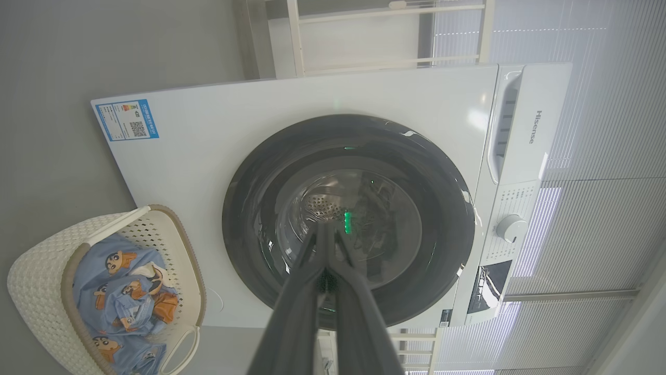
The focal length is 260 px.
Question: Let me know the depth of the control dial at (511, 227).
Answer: 46 cm

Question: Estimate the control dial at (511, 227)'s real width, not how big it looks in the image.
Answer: 5 cm

